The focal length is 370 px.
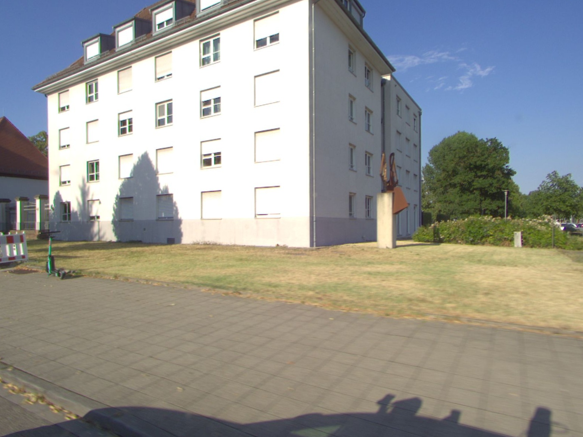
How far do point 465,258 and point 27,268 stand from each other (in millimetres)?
15196

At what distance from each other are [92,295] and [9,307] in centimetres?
143

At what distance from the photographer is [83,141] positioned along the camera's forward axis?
26672 millimetres

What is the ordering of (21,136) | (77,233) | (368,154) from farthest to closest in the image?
1. (21,136)
2. (77,233)
3. (368,154)

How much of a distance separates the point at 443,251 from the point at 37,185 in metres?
46.4

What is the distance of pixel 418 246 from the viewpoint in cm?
1983

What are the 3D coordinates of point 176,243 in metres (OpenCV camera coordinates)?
(-6.76, 1.40, 21.43)

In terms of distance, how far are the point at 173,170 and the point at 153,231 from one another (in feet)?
12.7

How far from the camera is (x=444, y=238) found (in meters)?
22.5

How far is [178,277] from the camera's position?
29.9 feet

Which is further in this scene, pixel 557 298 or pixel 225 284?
pixel 225 284

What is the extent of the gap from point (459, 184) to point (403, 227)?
48.0 m

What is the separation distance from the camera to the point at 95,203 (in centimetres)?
2610

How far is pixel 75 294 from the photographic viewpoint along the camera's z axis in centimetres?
782

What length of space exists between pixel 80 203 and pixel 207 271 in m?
21.5

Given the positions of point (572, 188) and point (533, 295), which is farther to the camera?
point (572, 188)

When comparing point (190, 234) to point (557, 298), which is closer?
point (557, 298)

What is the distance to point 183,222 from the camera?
21.2m

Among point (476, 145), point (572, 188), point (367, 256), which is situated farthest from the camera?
point (476, 145)

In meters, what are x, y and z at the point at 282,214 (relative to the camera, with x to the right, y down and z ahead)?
(-0.42, -0.17, 17.67)

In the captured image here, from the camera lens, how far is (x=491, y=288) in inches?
290

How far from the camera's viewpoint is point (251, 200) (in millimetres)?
18718

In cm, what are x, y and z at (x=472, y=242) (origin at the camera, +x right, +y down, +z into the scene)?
(1060, 139, 2184)
